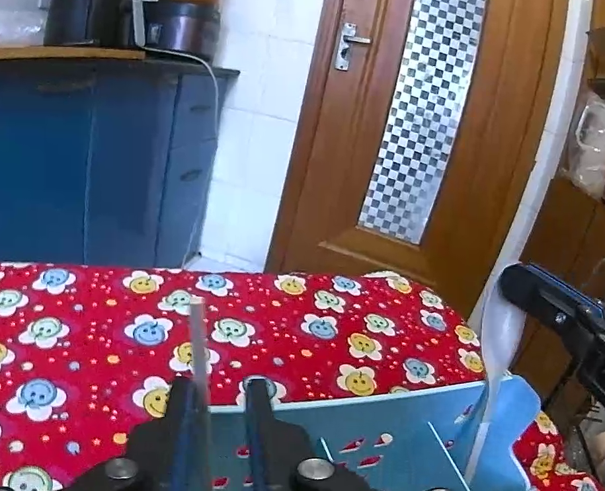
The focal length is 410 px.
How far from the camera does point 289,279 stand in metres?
0.453

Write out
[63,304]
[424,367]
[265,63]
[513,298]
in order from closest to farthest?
[513,298], [63,304], [424,367], [265,63]

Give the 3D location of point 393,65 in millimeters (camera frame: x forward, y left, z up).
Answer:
(1316, -340, 626)

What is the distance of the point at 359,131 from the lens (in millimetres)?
1420

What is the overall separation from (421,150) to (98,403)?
1.384 m

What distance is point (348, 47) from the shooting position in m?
1.315

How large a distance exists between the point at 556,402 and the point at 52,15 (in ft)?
4.781

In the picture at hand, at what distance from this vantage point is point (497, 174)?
1.365 metres

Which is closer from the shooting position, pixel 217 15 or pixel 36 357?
pixel 36 357

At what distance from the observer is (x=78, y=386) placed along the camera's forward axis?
0.234 m

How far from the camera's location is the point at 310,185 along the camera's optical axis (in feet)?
4.983

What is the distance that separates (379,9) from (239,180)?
84.7 centimetres

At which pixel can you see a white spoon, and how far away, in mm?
(494,354), 182 mm

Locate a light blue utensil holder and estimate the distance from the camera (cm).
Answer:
(398, 453), 18.2 cm

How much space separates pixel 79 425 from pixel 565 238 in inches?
50.16

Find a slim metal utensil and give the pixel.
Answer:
[198, 361]

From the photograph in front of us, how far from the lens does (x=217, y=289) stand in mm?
398

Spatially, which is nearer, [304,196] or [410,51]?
[410,51]

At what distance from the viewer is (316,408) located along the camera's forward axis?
14.2cm

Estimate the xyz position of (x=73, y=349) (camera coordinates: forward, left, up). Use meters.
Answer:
(0.264, 0.170, -0.077)
